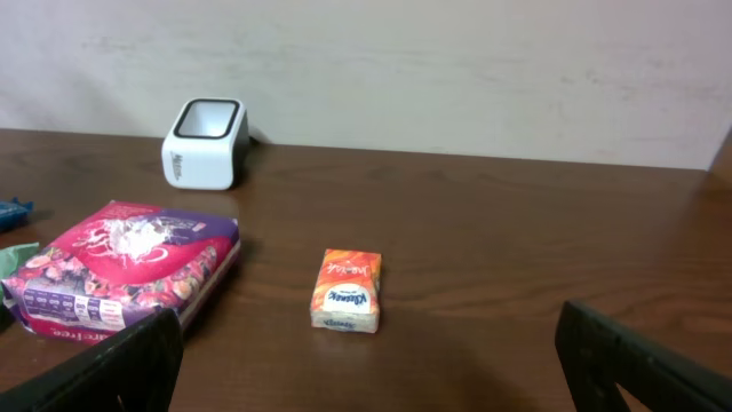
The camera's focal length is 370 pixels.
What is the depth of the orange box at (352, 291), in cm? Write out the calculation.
True size ≈ 4.9 cm
Edges: (315, 288), (376, 293)
Size in the image = √((376 − 315)² + (293 − 288)²) = 61 px
Distance = focal length × true size / size in the image = 370 × 4.9 / 61 = 29.7 cm
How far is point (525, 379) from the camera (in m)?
0.268
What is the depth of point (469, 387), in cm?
26.1
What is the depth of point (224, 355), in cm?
27.5
